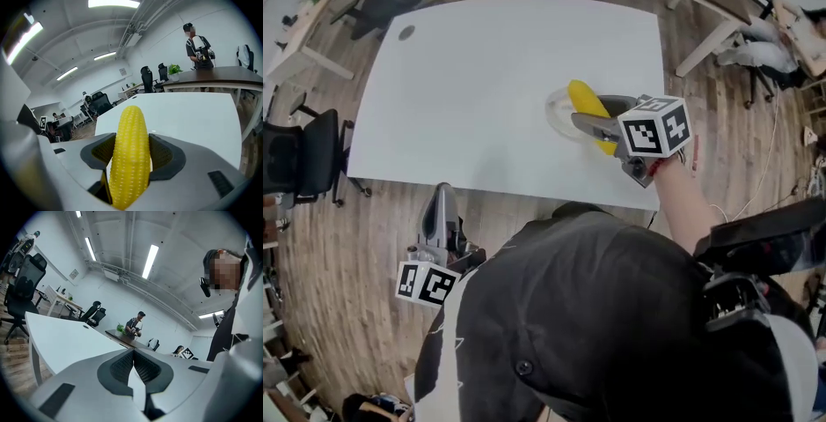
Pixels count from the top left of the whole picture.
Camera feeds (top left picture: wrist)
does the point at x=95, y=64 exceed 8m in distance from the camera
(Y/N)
N.
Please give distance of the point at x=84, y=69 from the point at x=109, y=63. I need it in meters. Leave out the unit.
1.92
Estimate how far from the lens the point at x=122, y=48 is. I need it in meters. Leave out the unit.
3.24
